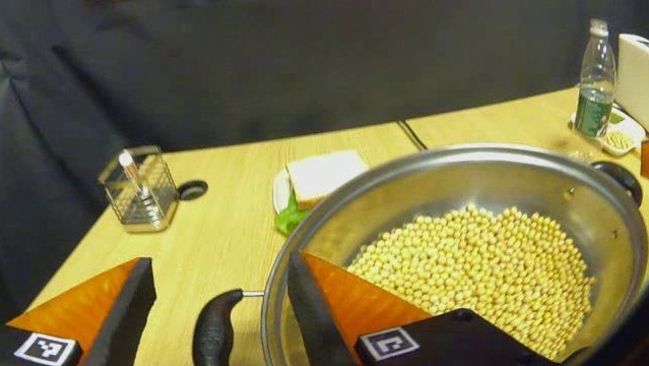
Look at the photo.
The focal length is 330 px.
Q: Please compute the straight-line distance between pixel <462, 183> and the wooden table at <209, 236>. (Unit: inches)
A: My estimate is 12.6in.
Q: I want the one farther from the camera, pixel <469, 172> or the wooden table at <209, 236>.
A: I'd go with the wooden table at <209, 236>.
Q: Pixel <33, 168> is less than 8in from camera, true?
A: No
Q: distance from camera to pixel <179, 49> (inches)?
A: I'd estimate 20.9in.
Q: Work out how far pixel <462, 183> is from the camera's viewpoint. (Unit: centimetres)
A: About 30.5cm.
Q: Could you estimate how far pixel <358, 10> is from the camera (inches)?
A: Depth: 20.2in.
